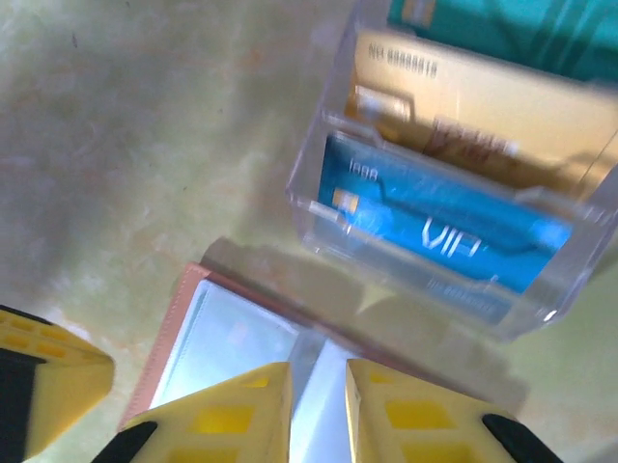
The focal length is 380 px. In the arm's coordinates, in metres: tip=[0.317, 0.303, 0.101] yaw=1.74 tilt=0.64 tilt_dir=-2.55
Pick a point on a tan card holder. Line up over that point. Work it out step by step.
Tan card holder: at (223, 338)
Going straight down, the gripper lands at: (372, 334)
Error right in the image ≈ -0.071 m
Error up in the image ≈ -0.002 m
Image right, in the arm's axes = (cos(yaw), sin(yaw)) = (cos(1.74), sin(1.74)) = (-0.168, 0.986)
Image up, in the arm's axes = (-sin(yaw), cos(yaw)) = (-0.986, -0.168)
Move = error right × image right + error up × image up = -0.071 × (-0.168, 0.986) + (-0.002) × (-0.986, -0.168) = (0.014, -0.070) m
Goal = tip + move = (0.317, 0.303) + (0.014, -0.070) = (0.331, 0.233) m
Distance to move = √(0.014² + (-0.070)²) = 0.071 m
Lined up before the move (within 0.02 m)? 0.071 ≥ 0.02, so no
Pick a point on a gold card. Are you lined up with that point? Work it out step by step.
Gold card: at (463, 92)
Going straight down, the gripper lands at: (372, 334)
Error right in the image ≈ 0.042 m
Error up in the image ≈ 0.085 m
Image right, in the arm's axes = (cos(yaw), sin(yaw)) = (cos(1.74), sin(1.74)) = (-0.168, 0.986)
Image up, in the arm's axes = (-sin(yaw), cos(yaw)) = (-0.986, -0.168)
Move = error right × image right + error up × image up = 0.042 × (-0.168, 0.986) + 0.085 × (-0.986, -0.168) = (-0.091, 0.027) m
Goal = tip + move = (0.317, 0.303) + (-0.091, 0.027) = (0.226, 0.330) m
Distance to move = √((-0.091)² + 0.027²) = 0.095 m
Lined up (within 0.02 m)? 0.095 ≥ 0.02, so no
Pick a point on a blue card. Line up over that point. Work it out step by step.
Blue card: at (454, 227)
Going straight down, the gripper lands at: (372, 334)
Error right in the image ≈ 0.037 m
Error up in the image ≈ 0.042 m
Image right, in the arm's axes = (cos(yaw), sin(yaw)) = (cos(1.74), sin(1.74)) = (-0.168, 0.986)
Image up, in the arm's axes = (-sin(yaw), cos(yaw)) = (-0.986, -0.168)
Move = error right × image right + error up × image up = 0.037 × (-0.168, 0.986) + 0.042 × (-0.986, -0.168) = (-0.048, 0.029) m
Goal = tip + move = (0.317, 0.303) + (-0.048, 0.029) = (0.269, 0.332) m
Distance to move = √((-0.048)² + 0.029²) = 0.056 m
Lined up before the move (within 0.02 m)? 0.056 ≥ 0.02, so no
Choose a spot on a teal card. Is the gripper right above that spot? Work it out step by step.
Teal card: at (521, 29)
Going straight down, the gripper lands at: (372, 334)
Error right in the image ≈ 0.061 m
Error up in the image ≈ 0.103 m
Image right, in the arm's axes = (cos(yaw), sin(yaw)) = (cos(1.74), sin(1.74)) = (-0.168, 0.986)
Image up, in the arm's axes = (-sin(yaw), cos(yaw)) = (-0.986, -0.168)
Move = error right × image right + error up × image up = 0.061 × (-0.168, 0.986) + 0.103 × (-0.986, -0.168) = (-0.112, 0.043) m
Goal = tip + move = (0.317, 0.303) + (-0.112, 0.043) = (0.205, 0.346) m
Distance to move = √((-0.112)² + 0.043²) = 0.120 m
Lined up (within 0.02 m)? 0.120 ≥ 0.02, so no
